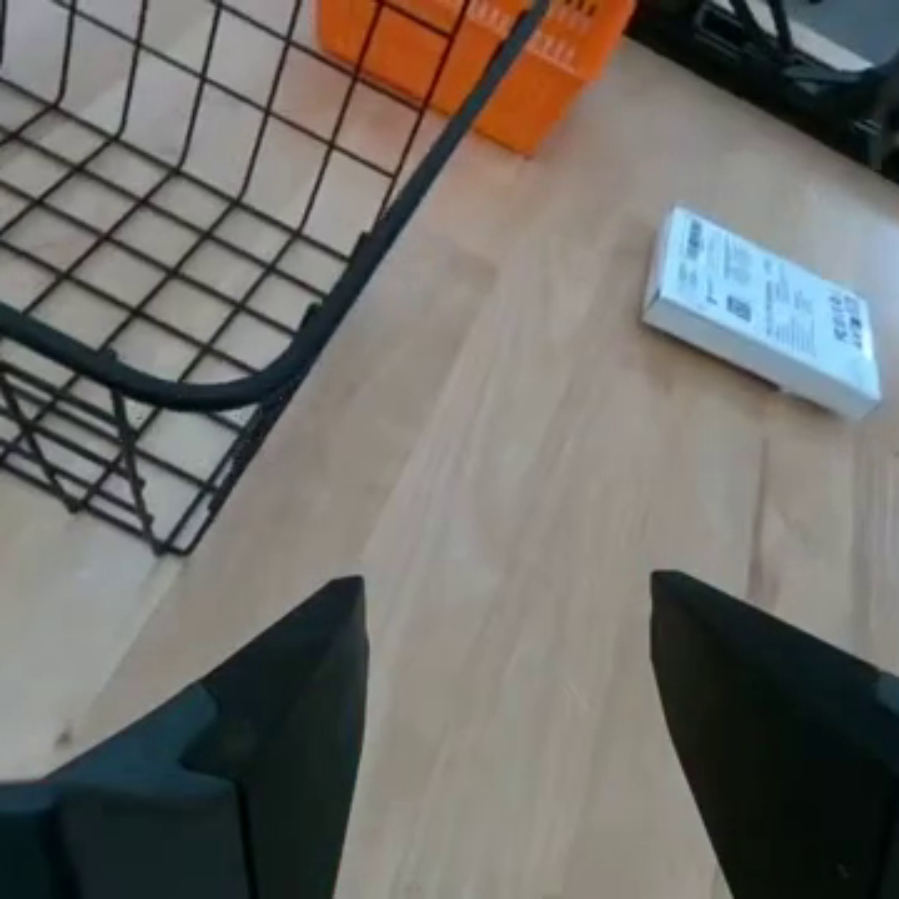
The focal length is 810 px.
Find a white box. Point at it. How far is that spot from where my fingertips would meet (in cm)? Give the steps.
Where the fingertips would meet: pixel (503, 599), depth ≈ 11.0 cm
White box: pixel (735, 300), depth ≈ 38.1 cm
Forward = object depth - fingertip depth = 38.1 - 11.0 = 27.1 cm
Right of the fingertips ≈ 13.5 cm
Down from the fingertips ≈ -9.3 cm
Straight-line distance = sqrt(forward^2 + right^2 + down^2) = sqrt(27.1^2 + 13.5^2 + (-9.3)^2) = 31.7 cm
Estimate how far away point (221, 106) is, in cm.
36.9
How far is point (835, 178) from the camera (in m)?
0.53
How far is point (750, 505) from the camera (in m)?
0.34
